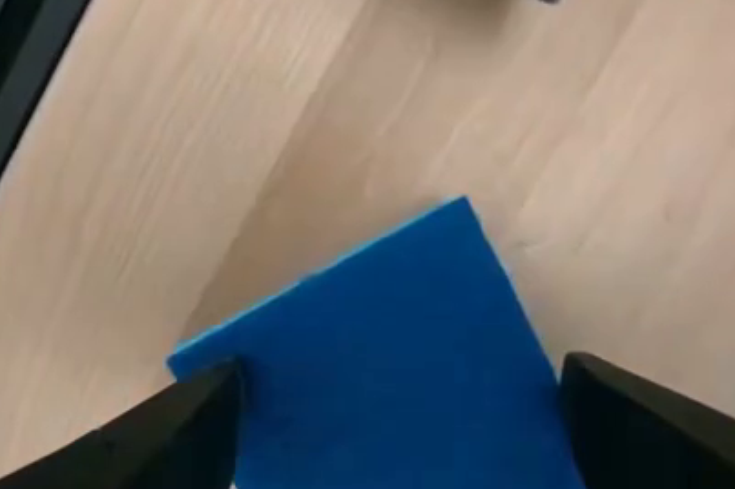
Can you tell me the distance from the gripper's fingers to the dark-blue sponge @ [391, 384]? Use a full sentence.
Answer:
From the end effector fingertips to the dark-blue sponge @ [391, 384] it is 0.8 centimeters.
